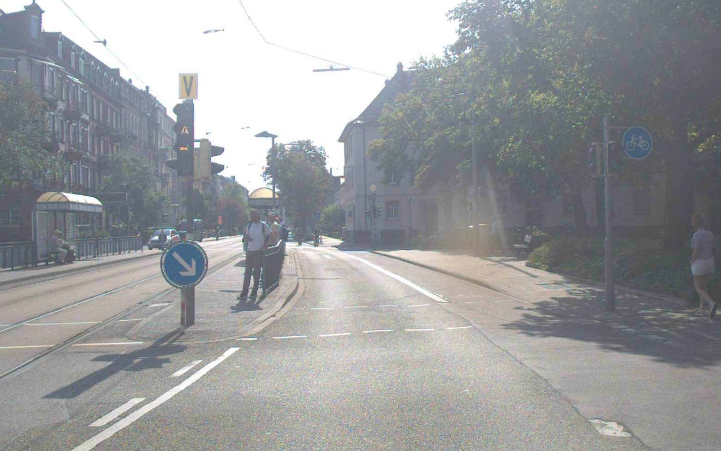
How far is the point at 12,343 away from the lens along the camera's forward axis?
1047 centimetres

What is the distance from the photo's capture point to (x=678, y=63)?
60.1 feet

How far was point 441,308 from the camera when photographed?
14.7 metres

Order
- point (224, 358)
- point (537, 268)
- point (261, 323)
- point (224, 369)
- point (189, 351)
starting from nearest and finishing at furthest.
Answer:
1. point (224, 369)
2. point (224, 358)
3. point (189, 351)
4. point (261, 323)
5. point (537, 268)

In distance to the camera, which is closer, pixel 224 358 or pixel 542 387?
pixel 542 387

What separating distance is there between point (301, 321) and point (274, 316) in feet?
2.87

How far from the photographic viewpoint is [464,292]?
59.9 feet

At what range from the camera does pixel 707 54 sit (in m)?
17.4

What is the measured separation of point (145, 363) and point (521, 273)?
15.2 m

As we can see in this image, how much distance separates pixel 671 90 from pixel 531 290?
20.1ft

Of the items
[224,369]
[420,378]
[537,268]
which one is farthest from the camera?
[537,268]

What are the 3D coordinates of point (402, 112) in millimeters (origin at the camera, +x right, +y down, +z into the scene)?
(3238, -8248, 56998)

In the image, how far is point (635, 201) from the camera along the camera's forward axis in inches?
2156

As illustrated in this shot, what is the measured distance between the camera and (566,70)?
22.1m

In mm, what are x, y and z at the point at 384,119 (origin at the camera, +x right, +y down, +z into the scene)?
(1881, -7916, 58162)

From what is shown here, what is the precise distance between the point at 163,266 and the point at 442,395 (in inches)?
206

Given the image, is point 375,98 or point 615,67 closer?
point 615,67

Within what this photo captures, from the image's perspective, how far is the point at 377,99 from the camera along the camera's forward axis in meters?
69.4

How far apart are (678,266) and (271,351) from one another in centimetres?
1049

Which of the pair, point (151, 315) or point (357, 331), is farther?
point (151, 315)

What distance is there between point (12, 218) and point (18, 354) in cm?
5726

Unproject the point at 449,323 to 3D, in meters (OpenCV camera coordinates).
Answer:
(1.45, 1.53, 12.20)

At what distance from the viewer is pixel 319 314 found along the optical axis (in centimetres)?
1348
